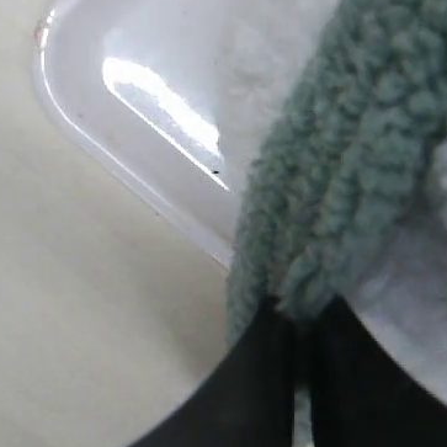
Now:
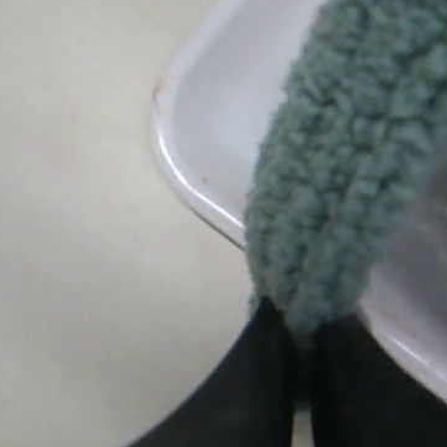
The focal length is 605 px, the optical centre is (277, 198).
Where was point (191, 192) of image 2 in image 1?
[68, 123]
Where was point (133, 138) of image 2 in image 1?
[16, 69]
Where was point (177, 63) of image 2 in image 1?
[59, 3]
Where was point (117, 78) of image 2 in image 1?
[1, 10]
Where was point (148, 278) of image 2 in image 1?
[29, 194]
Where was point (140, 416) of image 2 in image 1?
[21, 303]
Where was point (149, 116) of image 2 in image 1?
[31, 50]
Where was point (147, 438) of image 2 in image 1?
on the gripper
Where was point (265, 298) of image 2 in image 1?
on the gripper
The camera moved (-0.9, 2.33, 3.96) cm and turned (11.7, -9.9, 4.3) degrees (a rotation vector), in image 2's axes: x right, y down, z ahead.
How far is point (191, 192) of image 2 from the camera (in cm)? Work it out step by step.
Same point in image 1: (68, 123)
Lens distortion: small
With the camera's turn undone = (68, 123) rotated by (-11.7, 9.9, -4.3) degrees = (180, 259)
Shift in y = 259 - 192 = 67 px
Pixels from centre = 259 - 198 = 61 px
Depth = (focal length * move down - pixels from centre * move ahead) / shift = (605 * 2.33 - 61 * 3.96) / 67 = (1409.65 - 241.56) / 67 = 1168.09 / 67 = 17.4 cm
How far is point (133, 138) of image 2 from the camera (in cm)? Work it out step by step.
Same point in image 1: (16, 69)
Lens distortion: small
With the camera's turn undone = (16, 69) rotated by (-11.7, 9.9, -4.3) degrees = (133, 213)
Shift in y = 213 - 138 = 75 px
Pixels from centre = 213 - 198 = 15 px
Depth = (focal length * move down - pixels from centre * move ahead) / shift = (605 * 2.33 - 15 * 3.96) / 75 = (1409.65 - 59.4) / 75 = 1350.25 / 75 = 18.0 cm
